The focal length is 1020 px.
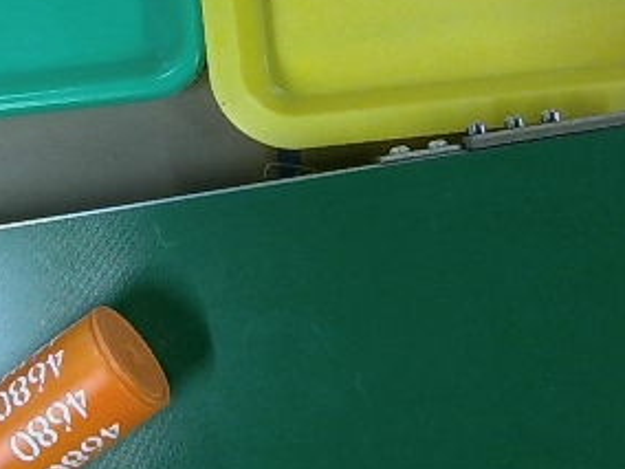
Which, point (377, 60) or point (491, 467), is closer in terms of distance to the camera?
point (491, 467)

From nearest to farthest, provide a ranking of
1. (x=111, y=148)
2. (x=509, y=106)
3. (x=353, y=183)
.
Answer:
(x=353, y=183) → (x=509, y=106) → (x=111, y=148)

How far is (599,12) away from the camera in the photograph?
18.14 inches

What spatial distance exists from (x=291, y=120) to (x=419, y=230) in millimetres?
78

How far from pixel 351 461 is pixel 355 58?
0.583ft

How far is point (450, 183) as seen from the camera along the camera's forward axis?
401mm

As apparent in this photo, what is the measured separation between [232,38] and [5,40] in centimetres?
11.3

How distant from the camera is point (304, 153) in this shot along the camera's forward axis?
46.8 centimetres

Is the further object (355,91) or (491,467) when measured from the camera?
(355,91)

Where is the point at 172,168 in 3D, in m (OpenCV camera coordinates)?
(-0.065, -0.031, 0.472)

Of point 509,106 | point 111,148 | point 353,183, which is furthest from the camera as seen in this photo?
point 111,148

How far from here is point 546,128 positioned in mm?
398

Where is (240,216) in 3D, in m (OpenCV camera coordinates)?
(-0.028, -0.007, 0.404)

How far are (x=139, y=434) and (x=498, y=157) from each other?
0.179 meters

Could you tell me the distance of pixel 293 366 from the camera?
408mm

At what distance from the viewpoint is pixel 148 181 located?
0.473 m

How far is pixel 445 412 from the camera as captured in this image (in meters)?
0.407

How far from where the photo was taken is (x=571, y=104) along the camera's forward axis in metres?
0.437

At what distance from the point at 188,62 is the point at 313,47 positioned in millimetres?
60

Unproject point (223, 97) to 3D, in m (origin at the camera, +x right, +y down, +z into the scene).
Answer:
(-0.038, -0.059, 0.438)

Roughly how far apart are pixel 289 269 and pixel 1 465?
13.4 cm

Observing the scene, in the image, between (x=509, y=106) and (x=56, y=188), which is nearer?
(x=509, y=106)

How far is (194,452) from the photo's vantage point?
0.412 m
